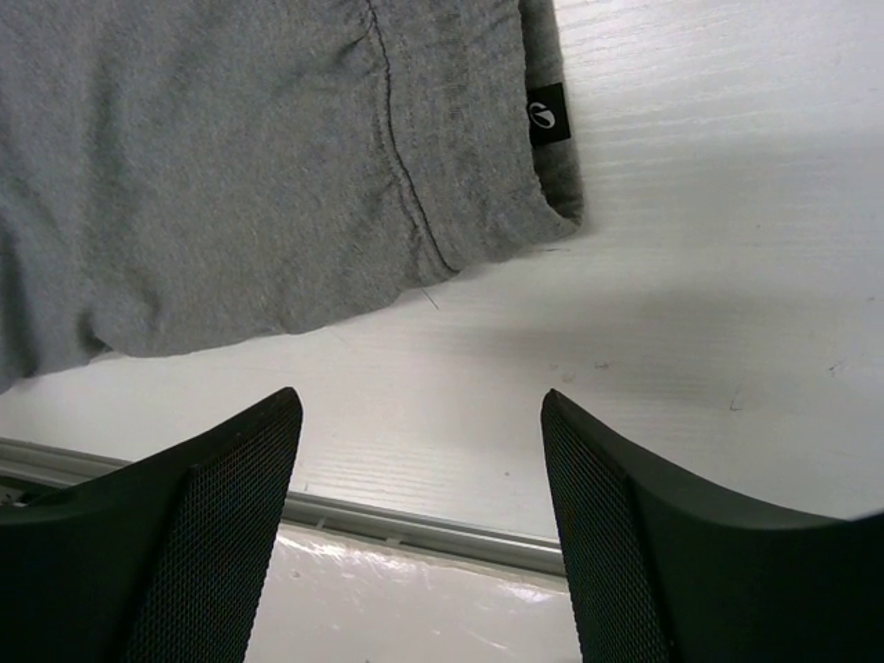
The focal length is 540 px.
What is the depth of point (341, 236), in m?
0.194
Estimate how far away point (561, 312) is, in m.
0.212
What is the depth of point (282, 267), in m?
0.226
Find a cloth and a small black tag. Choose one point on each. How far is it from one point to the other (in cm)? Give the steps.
Cloth: pixel (231, 171), depth: about 22.7 cm
Small black tag: pixel (547, 113), depth: about 17.5 cm
Offset across the image: about 12.3 cm
Depth offset = 22.7 - 17.5 = 5.2 cm
Total distance = sqrt(offset across the image^2 + depth offset^2) = sqrt(12.3^2 + 5.2^2) = 13.4 cm
